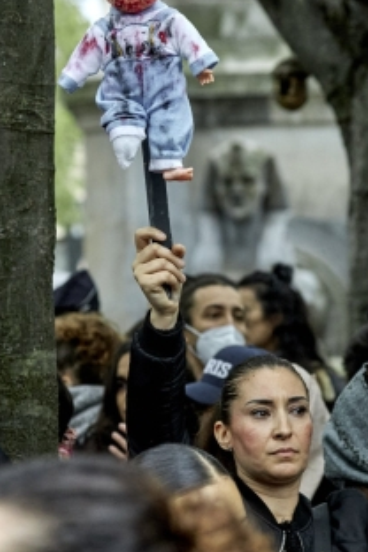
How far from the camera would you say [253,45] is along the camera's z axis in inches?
657

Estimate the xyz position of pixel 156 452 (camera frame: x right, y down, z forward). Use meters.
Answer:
(-0.06, 0.40, 4.47)

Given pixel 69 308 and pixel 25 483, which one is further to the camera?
pixel 69 308

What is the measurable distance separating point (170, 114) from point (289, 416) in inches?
41.5

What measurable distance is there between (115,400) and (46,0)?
6.74ft

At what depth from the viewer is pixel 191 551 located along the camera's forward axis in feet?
9.51

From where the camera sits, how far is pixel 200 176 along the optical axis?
16171 mm

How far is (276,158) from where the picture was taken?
16805mm

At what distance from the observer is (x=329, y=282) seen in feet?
54.3

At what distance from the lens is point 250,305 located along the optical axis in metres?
9.37

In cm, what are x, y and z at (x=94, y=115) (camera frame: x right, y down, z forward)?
(-76, -136, 1680)

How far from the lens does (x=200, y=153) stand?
54.1ft

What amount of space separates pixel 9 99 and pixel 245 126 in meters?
10.8

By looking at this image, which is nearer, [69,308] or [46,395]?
[46,395]

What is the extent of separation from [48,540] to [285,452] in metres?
3.20

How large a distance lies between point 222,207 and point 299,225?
1.05 metres

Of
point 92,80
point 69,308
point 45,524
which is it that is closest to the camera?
point 45,524

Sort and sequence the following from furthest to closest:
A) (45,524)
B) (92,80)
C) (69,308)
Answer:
(92,80) > (69,308) > (45,524)

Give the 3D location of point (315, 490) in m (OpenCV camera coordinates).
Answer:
(0.47, 0.77, 7.04)

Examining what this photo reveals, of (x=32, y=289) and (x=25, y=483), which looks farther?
(x=32, y=289)

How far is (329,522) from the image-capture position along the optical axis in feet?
19.3

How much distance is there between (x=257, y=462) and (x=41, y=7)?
151cm

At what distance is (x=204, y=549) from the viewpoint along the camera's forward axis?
9.63ft
